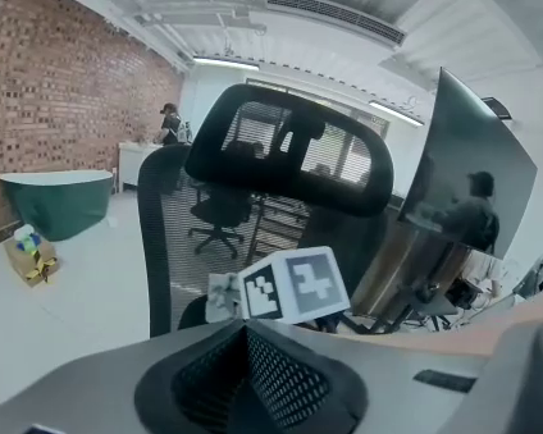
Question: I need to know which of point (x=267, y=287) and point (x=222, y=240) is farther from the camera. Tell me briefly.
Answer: Of point (x=267, y=287) and point (x=222, y=240), the more remote from the camera is point (x=222, y=240).

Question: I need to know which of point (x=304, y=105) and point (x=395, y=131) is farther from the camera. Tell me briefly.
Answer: Of point (x=304, y=105) and point (x=395, y=131), the more remote from the camera is point (x=395, y=131).

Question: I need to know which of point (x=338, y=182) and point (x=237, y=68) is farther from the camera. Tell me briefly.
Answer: Of point (x=338, y=182) and point (x=237, y=68), the more remote from the camera is point (x=237, y=68).

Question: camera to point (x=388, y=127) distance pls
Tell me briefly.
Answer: Point (x=388, y=127) is at a depth of 128.5 in.

